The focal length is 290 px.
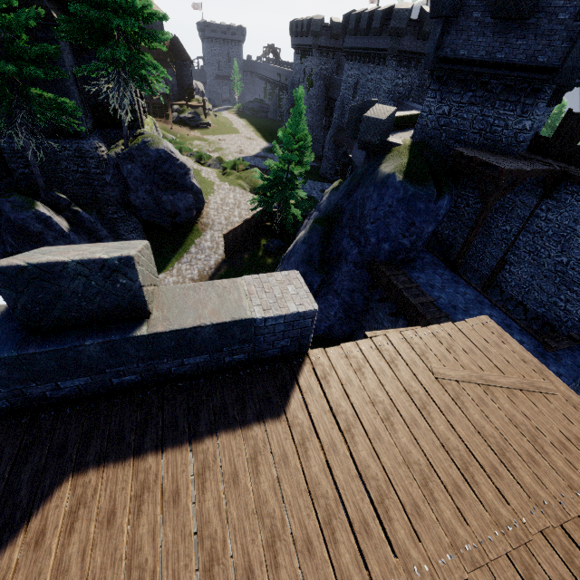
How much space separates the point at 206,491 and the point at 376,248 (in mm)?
13756

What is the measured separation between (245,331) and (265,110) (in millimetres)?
82583

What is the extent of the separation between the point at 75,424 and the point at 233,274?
18.7 m

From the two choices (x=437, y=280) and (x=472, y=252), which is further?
(x=472, y=252)

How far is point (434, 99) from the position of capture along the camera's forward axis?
47.3 feet

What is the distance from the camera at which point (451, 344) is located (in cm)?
533

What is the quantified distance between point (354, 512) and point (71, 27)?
71.3 feet

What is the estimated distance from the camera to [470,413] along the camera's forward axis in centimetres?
429

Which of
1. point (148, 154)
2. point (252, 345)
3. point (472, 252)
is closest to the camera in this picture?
point (252, 345)

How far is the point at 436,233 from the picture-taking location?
55.9 feet

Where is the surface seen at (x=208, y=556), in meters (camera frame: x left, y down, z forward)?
(0.80, 2.62, 2.85)

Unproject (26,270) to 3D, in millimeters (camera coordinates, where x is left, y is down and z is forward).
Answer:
(2692, -199, 2965)

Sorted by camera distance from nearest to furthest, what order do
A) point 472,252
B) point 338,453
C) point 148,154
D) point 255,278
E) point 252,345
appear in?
point 338,453, point 252,345, point 255,278, point 472,252, point 148,154

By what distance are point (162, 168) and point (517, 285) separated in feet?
73.6

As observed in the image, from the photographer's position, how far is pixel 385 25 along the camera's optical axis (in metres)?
26.9

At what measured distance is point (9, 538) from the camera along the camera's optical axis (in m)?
2.82

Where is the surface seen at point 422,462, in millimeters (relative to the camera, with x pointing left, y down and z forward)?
(-1694, 2202, 3699)

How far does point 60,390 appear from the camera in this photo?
3771mm

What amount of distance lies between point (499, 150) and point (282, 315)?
50.2 feet

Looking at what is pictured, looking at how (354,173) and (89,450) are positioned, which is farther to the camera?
(354,173)

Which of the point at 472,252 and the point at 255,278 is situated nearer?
the point at 255,278

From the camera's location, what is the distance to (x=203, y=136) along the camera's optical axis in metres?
50.9

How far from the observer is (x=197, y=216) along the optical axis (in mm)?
24797
